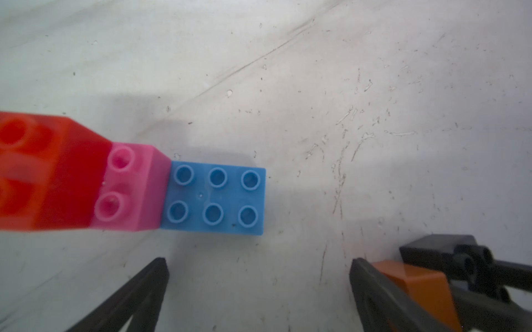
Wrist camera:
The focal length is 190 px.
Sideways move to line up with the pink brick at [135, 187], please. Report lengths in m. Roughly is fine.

Left: 0.05m.

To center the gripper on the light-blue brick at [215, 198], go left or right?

Left.

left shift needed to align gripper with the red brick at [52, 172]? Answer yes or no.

Yes.

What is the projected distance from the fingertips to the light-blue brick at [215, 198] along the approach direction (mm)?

Approximately 12mm.

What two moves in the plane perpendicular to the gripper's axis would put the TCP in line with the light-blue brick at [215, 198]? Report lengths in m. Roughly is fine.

Left: 0.02m / up: 0.03m.

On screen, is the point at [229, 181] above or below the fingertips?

Above.

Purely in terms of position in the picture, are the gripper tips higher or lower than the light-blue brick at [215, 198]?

Lower.

